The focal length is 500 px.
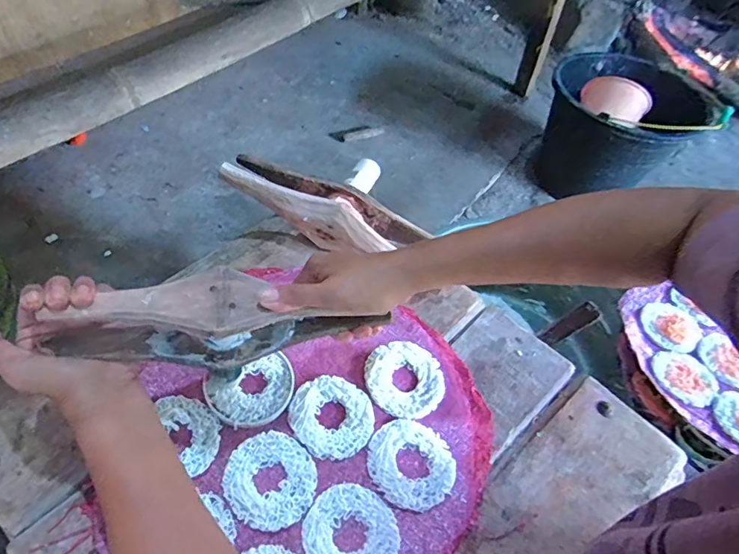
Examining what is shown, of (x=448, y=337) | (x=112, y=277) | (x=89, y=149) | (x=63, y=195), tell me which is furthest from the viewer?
(x=89, y=149)

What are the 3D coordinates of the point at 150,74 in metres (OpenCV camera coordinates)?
(-0.335, -0.310, 0.736)

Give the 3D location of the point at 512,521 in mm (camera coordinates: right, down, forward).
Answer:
(128, 222, 464)

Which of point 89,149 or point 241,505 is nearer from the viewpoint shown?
point 241,505

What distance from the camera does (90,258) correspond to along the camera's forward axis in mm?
959

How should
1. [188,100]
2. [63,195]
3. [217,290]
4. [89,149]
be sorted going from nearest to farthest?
[217,290] < [63,195] < [89,149] < [188,100]

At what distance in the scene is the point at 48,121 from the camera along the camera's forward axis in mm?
642

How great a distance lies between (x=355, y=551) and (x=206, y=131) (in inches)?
42.70

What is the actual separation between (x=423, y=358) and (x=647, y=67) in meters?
1.072

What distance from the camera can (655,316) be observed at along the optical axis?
763mm

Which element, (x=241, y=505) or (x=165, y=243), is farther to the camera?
(x=165, y=243)

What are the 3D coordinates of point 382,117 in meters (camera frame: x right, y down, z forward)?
(0.032, -0.433, 1.356)

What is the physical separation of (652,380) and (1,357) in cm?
73.4

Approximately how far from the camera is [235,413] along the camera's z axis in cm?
46.6

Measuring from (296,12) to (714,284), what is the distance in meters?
0.831

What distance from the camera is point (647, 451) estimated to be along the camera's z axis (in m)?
0.528

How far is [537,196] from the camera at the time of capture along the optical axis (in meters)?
1.267

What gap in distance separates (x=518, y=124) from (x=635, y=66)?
310mm

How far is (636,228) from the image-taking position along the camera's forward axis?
40.0 centimetres

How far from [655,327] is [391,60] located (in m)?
1.138

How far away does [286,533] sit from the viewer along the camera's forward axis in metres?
0.423

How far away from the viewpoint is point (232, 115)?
1310 mm

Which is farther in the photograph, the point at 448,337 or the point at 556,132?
the point at 556,132
